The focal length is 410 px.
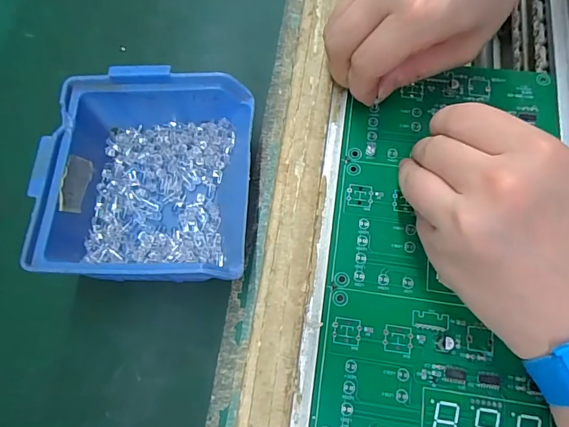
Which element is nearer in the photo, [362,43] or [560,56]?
[362,43]

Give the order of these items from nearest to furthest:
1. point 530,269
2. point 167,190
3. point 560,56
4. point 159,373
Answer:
point 530,269, point 159,373, point 167,190, point 560,56

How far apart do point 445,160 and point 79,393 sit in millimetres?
209

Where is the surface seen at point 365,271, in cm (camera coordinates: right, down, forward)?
(4.4, 3.2, 22.7)

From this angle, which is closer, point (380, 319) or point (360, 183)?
point (380, 319)

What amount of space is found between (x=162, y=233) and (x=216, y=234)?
0.102ft

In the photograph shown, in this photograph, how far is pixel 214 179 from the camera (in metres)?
0.235

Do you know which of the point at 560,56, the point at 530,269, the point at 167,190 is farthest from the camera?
the point at 560,56

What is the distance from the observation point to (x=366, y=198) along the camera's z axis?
9.52 inches

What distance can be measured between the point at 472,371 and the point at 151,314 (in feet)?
0.546

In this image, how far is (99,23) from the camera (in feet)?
0.929

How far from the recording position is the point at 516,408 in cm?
20.2

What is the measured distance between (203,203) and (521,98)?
0.206 m

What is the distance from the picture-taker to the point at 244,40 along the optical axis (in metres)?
0.272

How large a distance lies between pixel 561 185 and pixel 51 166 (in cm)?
21.9

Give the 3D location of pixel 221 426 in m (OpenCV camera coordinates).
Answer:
(-0.029, 0.099, 0.192)

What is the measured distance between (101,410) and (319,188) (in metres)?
0.158

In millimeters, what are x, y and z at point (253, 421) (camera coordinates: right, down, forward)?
(-15, 98, 195)

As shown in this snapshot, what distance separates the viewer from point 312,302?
21.8 centimetres

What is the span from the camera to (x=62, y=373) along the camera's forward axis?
0.690 feet

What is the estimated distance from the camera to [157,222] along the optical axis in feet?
0.749

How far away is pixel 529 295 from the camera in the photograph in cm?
16.3

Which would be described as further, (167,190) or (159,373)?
(167,190)
